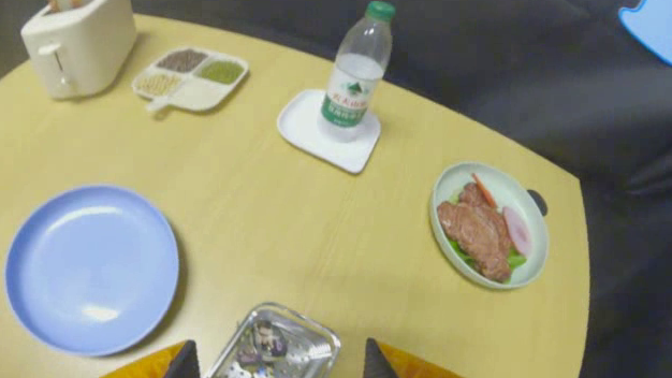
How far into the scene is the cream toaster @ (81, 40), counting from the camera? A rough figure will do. 36 cm.
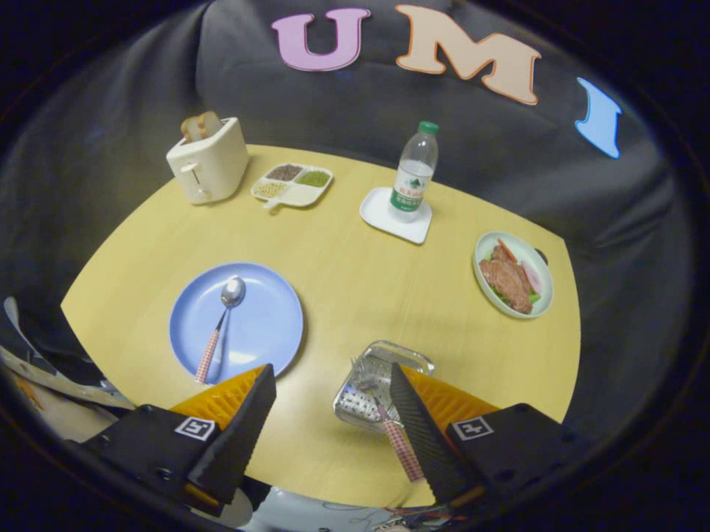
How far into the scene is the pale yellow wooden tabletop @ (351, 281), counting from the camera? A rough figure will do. 38 cm.
